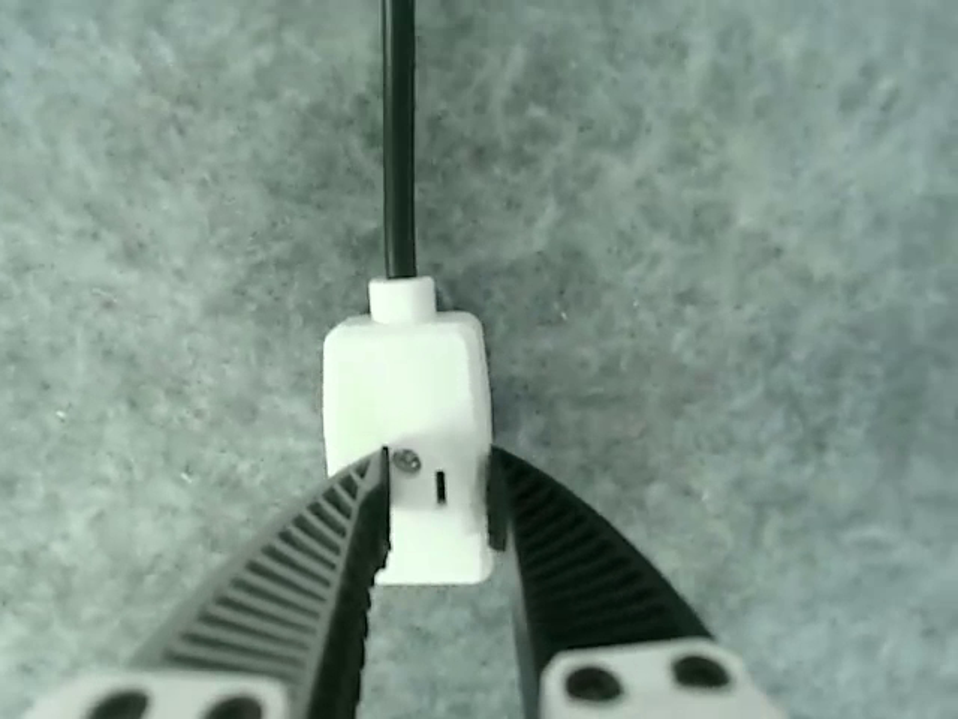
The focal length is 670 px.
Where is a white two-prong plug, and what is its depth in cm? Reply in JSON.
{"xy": [404, 366], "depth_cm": 11.2}
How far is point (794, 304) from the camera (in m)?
0.12
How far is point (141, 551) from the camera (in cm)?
13.4
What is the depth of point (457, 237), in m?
0.12
